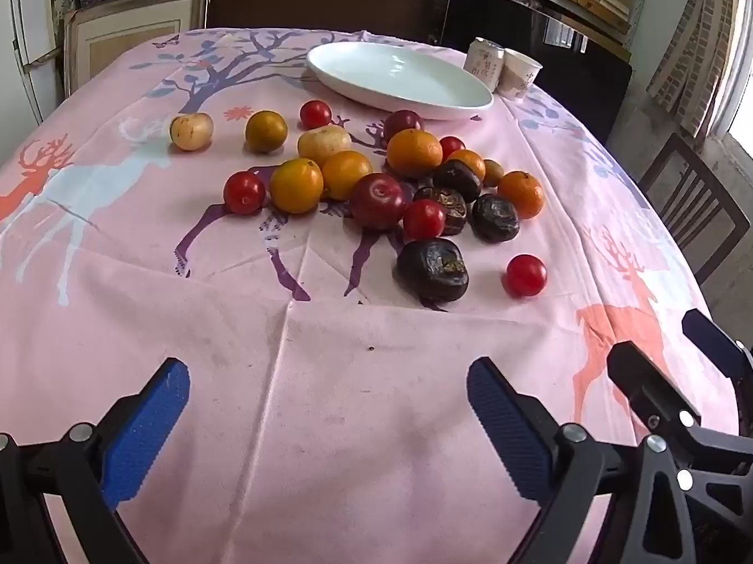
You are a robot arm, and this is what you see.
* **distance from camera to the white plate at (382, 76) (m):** 0.43
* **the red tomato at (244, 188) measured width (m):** 0.03
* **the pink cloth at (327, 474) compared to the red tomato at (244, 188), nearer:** pink cloth
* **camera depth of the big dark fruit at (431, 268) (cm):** 19
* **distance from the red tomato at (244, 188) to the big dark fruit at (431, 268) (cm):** 13
